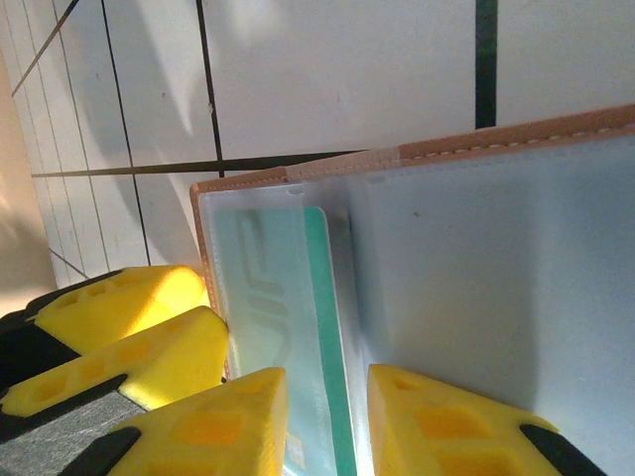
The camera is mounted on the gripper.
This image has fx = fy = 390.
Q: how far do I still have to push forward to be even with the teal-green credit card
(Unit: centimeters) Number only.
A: 3.2
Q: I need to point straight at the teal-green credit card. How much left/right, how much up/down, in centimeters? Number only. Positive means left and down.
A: [1.5, -1.9]
